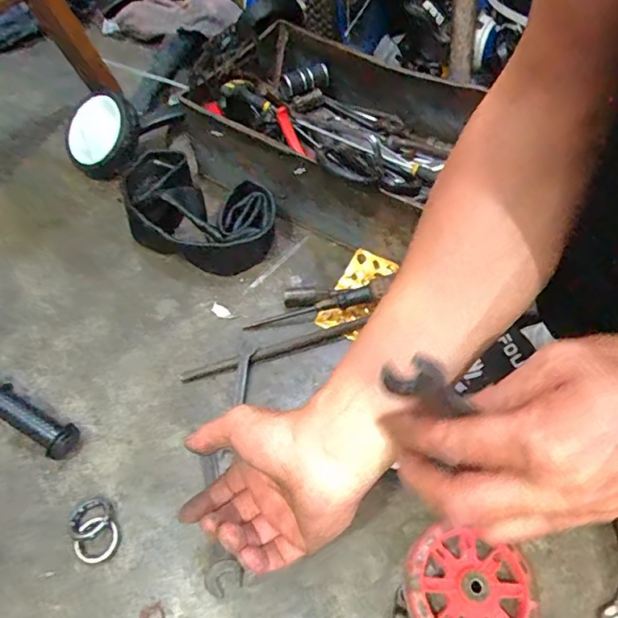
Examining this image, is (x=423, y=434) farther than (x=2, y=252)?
No

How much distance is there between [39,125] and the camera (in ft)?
2.34

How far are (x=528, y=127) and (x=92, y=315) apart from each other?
0.46m

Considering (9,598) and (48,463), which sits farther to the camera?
(48,463)

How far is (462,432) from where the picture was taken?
0.813 feet

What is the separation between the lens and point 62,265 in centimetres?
57.9

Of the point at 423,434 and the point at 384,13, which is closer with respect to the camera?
the point at 423,434

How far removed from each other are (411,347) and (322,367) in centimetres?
23.0

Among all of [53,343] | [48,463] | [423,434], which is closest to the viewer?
[423,434]

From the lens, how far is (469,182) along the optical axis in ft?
0.96

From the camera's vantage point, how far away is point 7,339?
1.754ft

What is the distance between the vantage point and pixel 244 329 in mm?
545

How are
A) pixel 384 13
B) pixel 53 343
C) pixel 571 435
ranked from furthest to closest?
pixel 384 13
pixel 53 343
pixel 571 435

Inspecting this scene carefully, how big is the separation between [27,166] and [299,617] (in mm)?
631

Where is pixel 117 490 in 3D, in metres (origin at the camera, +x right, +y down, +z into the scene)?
(-0.172, 0.163, 0.456)

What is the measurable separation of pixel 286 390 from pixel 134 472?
6.26 inches

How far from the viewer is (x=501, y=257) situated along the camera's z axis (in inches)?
11.21

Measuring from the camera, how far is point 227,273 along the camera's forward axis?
59.4cm

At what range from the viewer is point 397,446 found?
283 millimetres

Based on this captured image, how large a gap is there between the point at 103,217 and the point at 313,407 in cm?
44.1

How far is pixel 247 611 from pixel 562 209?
37.2 cm

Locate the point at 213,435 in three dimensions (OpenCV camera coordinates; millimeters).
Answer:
(-67, 88, 354)

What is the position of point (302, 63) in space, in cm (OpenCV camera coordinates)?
(-0.8, -32.0, 66.2)
